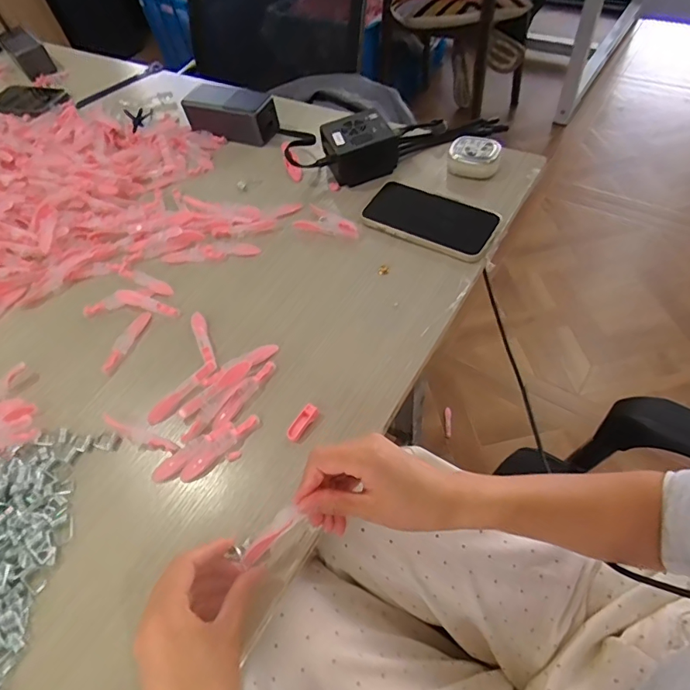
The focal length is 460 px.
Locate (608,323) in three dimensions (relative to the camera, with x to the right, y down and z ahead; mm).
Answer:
(718, -58, 1265)

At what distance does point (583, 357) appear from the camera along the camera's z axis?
3.995 ft

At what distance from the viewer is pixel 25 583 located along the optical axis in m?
0.358

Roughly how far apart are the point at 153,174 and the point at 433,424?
84.6 cm

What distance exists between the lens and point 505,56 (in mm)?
1592

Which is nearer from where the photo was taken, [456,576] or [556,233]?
[456,576]

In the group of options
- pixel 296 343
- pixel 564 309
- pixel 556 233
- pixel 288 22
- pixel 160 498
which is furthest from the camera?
pixel 288 22

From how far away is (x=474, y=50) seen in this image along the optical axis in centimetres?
148.4

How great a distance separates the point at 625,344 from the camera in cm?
122.7

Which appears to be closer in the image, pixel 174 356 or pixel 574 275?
pixel 174 356

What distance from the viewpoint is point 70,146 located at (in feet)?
2.188

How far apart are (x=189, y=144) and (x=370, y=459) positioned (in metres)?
0.539

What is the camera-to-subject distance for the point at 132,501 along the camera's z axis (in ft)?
1.295

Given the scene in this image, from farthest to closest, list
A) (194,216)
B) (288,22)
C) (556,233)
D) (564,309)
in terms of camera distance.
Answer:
(288,22)
(556,233)
(564,309)
(194,216)

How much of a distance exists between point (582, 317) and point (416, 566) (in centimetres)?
109.5

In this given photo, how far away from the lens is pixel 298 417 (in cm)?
40.4

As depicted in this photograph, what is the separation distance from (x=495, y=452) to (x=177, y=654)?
3.180 ft

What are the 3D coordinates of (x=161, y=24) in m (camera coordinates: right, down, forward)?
(-0.796, -1.391, 2.012)

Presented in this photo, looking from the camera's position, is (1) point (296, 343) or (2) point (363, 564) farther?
(1) point (296, 343)

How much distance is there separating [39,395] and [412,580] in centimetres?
39.3

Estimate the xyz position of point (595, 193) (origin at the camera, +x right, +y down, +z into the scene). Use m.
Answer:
(0.867, -0.526, 1.608)

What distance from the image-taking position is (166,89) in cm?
74.1

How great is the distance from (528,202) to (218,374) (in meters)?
1.405
